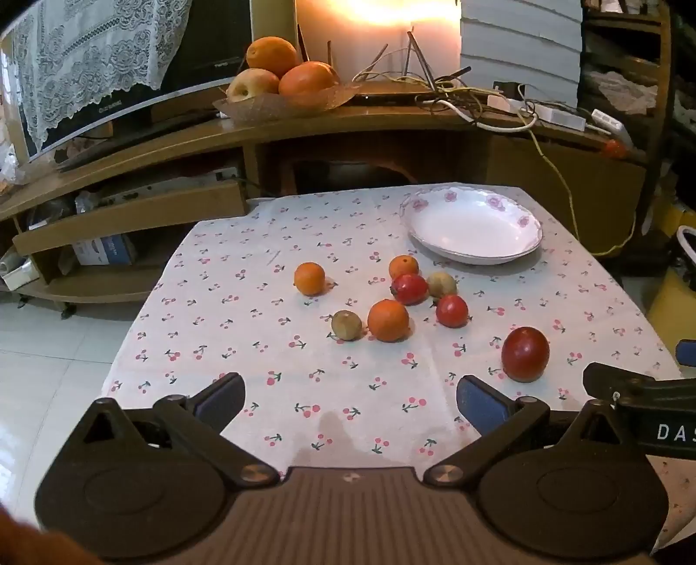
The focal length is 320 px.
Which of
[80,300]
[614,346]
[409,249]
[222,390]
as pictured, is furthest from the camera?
[80,300]

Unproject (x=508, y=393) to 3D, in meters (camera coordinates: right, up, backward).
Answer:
(0.125, -0.073, -0.226)

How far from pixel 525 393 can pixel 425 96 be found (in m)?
0.544

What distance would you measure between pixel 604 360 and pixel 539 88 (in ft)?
2.691

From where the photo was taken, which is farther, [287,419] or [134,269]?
[134,269]

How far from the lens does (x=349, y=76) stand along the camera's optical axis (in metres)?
0.702

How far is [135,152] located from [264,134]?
0.249 meters

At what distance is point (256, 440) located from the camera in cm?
21.1

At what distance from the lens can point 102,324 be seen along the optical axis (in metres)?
0.670

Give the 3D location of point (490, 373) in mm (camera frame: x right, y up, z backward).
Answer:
(115, -59, -242)

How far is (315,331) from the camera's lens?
291mm

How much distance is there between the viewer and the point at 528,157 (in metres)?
0.474

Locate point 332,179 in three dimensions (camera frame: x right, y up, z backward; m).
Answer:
(-0.033, 0.233, -0.590)

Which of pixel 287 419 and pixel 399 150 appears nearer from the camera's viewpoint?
pixel 287 419

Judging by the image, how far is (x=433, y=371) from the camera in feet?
0.819

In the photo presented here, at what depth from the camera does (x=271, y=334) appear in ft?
0.953

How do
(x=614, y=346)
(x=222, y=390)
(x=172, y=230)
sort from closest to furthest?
1. (x=222, y=390)
2. (x=614, y=346)
3. (x=172, y=230)

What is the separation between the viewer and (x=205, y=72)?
0.505 metres

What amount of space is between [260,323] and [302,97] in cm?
31.4

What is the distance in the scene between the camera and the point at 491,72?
62.9 cm

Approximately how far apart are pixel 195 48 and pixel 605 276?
83.5 cm

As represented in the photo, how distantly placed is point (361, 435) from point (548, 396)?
153 mm

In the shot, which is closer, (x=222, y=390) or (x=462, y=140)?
(x=222, y=390)
